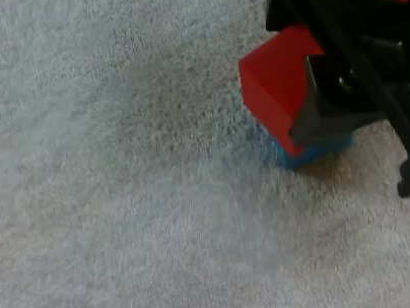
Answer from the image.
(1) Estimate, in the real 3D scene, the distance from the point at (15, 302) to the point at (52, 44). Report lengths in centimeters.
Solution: approximately 15.2 centimeters
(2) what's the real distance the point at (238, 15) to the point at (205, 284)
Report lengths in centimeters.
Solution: approximately 15.7 centimeters
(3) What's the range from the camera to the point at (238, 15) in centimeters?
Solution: approximately 36.3 centimeters
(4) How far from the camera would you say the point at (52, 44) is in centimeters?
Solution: approximately 38.0 centimeters
